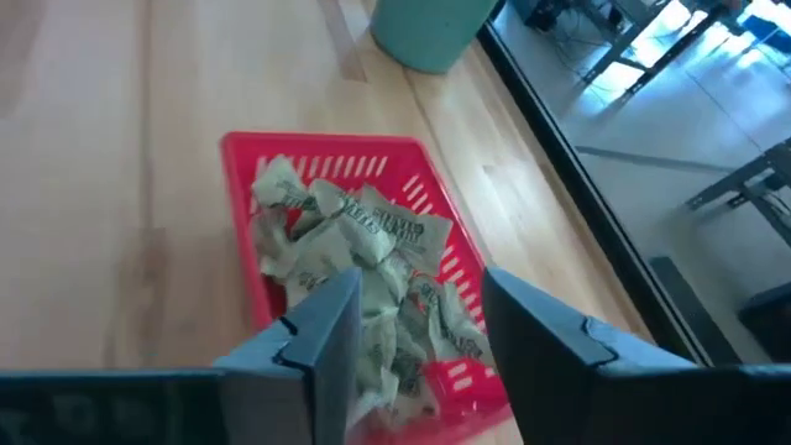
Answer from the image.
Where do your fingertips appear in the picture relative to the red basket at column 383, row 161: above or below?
Below.

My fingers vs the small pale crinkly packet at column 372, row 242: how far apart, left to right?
Left 2.0 cm.

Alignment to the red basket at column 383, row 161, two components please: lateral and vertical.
Left 1.6 cm, up 0.5 cm.

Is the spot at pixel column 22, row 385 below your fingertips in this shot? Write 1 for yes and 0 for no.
1.

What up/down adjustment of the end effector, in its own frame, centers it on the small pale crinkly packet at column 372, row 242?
Down 2.2 cm.

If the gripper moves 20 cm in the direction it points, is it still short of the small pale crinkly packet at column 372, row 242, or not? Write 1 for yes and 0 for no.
0

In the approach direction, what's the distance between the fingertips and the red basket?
13.5 cm.

